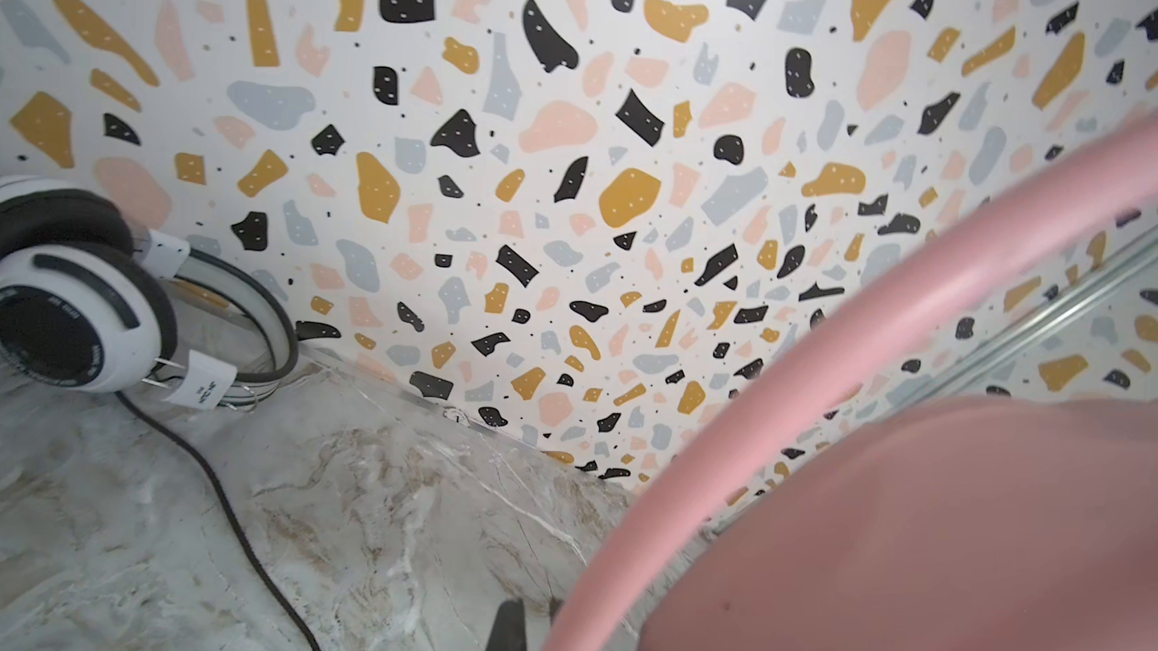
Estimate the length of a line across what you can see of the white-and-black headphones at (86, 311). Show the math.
Real span ≈ 12.4 cm
Endpoints: (49, 384), (130, 228)
Span in the image = √((130 − 49)² + (384 − 228)²) = 176 px
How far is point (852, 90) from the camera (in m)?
0.457
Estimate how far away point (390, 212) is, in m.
0.462
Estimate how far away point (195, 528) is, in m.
0.336
